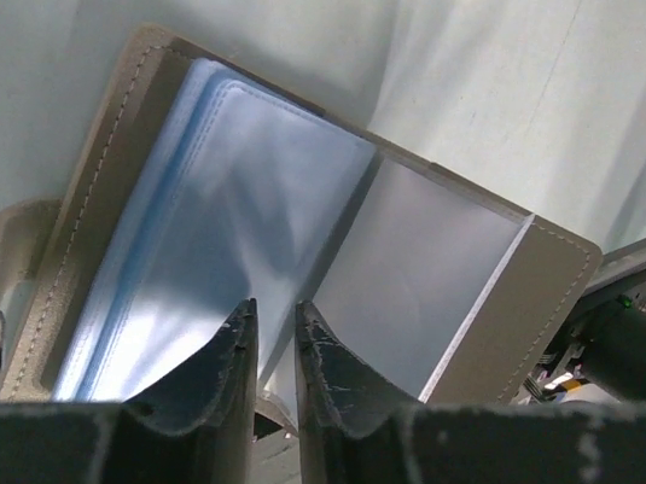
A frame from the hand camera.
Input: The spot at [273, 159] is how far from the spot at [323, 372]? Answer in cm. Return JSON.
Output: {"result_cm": 5.8}
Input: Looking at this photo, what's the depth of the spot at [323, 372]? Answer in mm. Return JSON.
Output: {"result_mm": 92}
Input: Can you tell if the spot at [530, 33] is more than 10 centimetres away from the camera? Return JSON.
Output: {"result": true}
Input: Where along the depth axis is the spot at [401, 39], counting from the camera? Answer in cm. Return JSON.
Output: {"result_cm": 15.2}
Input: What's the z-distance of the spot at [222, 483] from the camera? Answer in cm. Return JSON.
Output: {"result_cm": 6.6}
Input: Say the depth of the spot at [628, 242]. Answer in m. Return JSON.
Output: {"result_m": 0.380}
